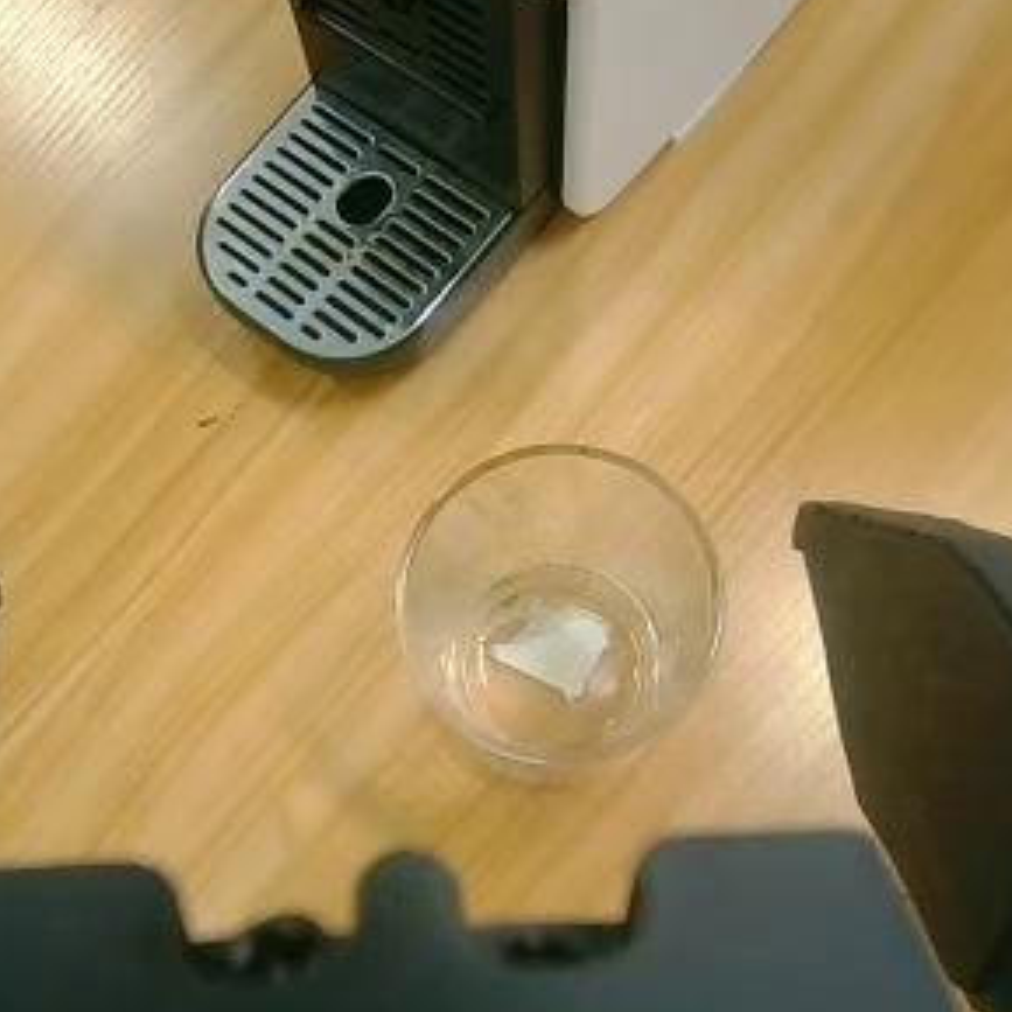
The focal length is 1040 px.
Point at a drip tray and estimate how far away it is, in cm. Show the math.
Location: (344, 236)
Edge pixels: (283, 341), (411, 149)
Apparent size = √((411 − 283)² + (341 − 149)²) = 231 px
Physical size ≈ 7.3 cm
Depth = focal length × physical size / apparent size = 1040 × 7.3 / 231 = 32.9 cm
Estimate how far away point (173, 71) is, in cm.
37.2
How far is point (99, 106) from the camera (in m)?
0.37
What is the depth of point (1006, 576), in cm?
8.9
